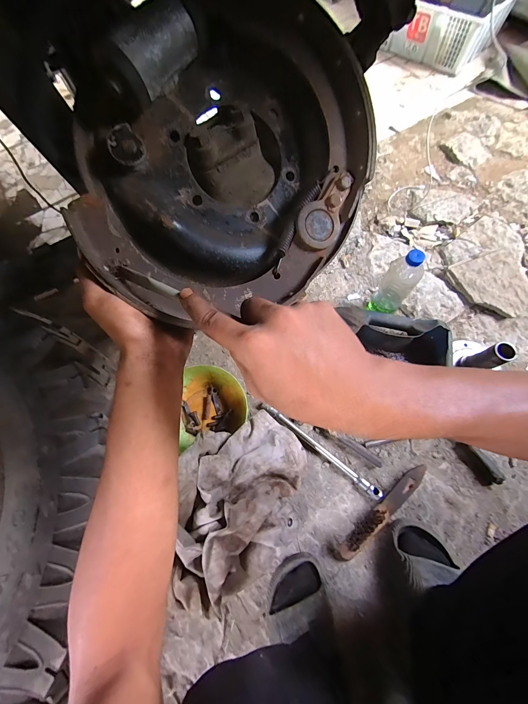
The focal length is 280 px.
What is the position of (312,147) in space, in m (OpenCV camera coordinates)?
(0.048, -0.204, 0.283)

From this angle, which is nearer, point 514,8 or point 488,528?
point 488,528

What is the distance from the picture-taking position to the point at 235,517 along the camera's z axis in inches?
18.05

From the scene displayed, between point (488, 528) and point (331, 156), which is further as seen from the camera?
point (488, 528)

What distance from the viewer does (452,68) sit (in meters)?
1.020

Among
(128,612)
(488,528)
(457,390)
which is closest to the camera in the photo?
(457,390)

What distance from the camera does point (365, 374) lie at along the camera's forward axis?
0.614 feet

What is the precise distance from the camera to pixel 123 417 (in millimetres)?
246

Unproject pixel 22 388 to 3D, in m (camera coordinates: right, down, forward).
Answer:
(-0.395, 0.060, 0.465)

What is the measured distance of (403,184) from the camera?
2.983 ft

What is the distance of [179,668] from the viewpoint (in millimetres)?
501

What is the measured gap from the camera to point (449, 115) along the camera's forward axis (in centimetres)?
97.4

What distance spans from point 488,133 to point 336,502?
1.217 metres

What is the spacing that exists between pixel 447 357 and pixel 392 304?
0.183m

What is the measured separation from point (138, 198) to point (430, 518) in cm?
69.6

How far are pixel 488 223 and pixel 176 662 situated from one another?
1.278 meters

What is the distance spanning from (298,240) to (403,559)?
0.555 meters

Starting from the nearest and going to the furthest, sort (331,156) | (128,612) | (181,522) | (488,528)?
(128,612) → (331,156) → (181,522) → (488,528)

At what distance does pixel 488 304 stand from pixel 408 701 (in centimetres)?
79.6

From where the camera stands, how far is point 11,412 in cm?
45.1

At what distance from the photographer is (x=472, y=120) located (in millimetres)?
942

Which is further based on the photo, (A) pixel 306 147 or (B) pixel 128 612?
(A) pixel 306 147

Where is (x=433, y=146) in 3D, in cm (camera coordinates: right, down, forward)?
(56.1, -68.2, 94.0)
